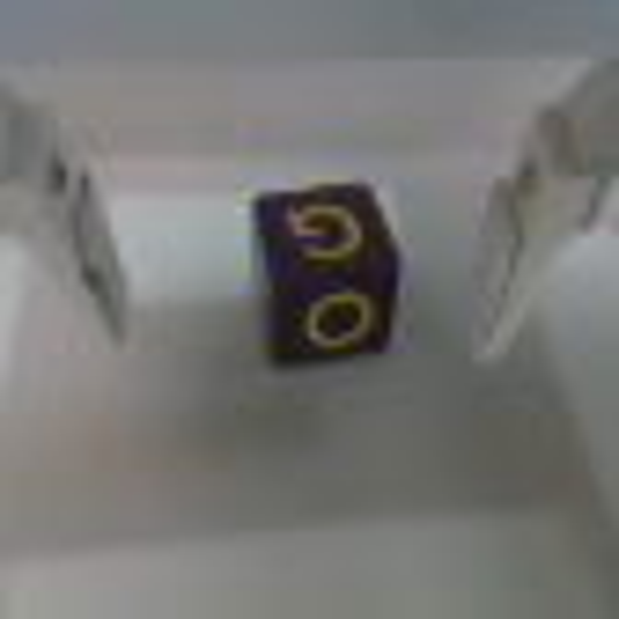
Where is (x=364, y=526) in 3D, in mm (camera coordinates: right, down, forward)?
(12, 54, 193)

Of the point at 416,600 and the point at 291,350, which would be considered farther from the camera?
the point at 291,350

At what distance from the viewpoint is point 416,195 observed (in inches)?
10.87

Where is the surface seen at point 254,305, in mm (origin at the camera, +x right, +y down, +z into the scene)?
(-19, -1, 238)

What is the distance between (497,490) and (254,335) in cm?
8.2

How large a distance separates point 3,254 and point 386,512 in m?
0.144

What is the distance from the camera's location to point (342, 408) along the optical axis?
8.49 inches

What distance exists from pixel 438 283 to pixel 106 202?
0.115 metres

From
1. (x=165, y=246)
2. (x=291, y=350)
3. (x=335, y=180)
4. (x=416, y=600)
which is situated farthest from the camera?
(x=335, y=180)

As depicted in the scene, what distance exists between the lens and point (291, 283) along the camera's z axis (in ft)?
0.650

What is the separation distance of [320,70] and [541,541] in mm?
170

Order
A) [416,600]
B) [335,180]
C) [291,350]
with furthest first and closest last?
[335,180] > [291,350] > [416,600]

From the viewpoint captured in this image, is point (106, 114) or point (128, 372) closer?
point (128, 372)

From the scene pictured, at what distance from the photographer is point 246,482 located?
0.199m

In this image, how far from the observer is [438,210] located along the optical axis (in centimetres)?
27.1

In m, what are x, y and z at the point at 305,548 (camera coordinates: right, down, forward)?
(-0.003, 0.058, 0.188)

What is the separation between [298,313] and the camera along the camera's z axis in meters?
0.206

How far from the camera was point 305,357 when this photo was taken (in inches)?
8.65

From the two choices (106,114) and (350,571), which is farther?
(106,114)

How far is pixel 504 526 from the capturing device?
7.65 inches

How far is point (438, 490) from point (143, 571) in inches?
2.97

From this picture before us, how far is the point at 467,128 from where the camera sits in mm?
287
